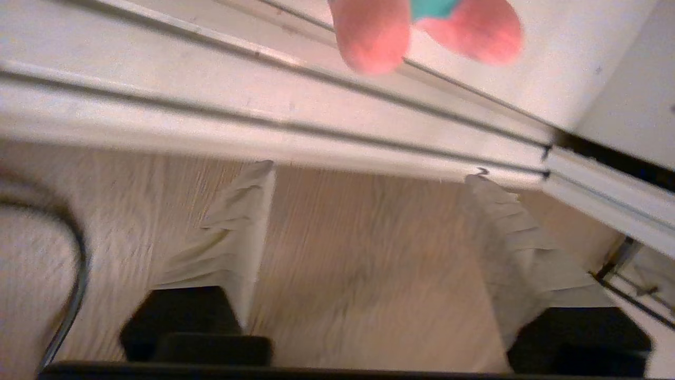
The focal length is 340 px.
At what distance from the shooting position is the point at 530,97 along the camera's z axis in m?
0.481

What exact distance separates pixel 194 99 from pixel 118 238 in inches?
6.74

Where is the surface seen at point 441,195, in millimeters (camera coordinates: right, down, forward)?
(195, 1, 640)

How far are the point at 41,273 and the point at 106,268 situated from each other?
0.158 feet

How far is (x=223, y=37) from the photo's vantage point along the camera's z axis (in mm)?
233

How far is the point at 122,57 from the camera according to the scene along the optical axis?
207 mm

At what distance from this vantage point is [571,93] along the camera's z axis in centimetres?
51.6

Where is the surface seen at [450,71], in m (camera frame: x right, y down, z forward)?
(0.125, -0.135, 0.374)

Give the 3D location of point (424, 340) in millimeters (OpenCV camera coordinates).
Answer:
(234, 389, 912)

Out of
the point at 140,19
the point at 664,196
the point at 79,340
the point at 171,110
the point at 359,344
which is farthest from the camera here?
the point at 359,344

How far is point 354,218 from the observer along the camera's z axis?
522mm

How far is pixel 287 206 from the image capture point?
430 millimetres

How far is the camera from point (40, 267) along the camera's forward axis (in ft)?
0.963

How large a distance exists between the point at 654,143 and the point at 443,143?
30.5cm

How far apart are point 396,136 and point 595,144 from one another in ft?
1.219

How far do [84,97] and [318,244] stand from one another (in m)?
0.346

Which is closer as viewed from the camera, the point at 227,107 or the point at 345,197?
the point at 227,107

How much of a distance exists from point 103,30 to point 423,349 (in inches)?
38.09

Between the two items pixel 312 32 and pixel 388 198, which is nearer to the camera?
pixel 312 32

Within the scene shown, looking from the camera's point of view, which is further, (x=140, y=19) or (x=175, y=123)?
(x=175, y=123)

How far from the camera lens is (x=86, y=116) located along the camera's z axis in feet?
0.698

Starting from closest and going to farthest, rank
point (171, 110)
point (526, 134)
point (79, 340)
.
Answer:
point (171, 110) < point (79, 340) < point (526, 134)

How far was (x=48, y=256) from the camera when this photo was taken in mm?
294
